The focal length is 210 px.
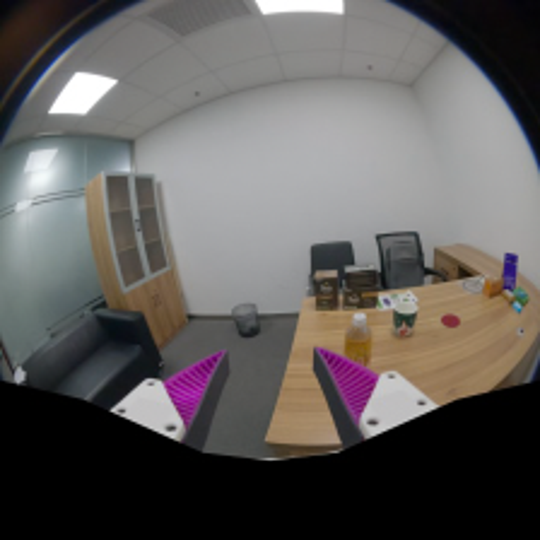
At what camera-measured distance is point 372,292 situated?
772mm

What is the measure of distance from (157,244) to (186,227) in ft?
1.258

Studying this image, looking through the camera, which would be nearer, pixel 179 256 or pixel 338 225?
pixel 338 225

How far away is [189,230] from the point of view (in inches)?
87.33

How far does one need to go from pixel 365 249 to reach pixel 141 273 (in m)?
2.198

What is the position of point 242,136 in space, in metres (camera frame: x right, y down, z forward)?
(-0.289, -1.317, 1.779)

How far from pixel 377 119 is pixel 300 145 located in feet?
2.816

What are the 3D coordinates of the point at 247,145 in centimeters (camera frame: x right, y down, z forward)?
(-23.7, -120.4, 180.4)

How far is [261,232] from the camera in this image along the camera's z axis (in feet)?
6.749

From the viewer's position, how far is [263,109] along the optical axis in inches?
64.72

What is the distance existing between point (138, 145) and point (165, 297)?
6.724 ft

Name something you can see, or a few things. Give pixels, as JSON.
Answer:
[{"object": "long pale wooden table", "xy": [459, 357]}]

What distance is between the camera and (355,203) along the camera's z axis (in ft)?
5.819

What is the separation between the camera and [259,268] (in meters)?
2.177

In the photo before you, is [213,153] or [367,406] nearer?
[367,406]

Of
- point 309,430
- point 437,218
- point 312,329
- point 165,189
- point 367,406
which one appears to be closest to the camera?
point 367,406

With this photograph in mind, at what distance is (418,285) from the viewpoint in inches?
52.71

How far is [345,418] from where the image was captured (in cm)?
7.1
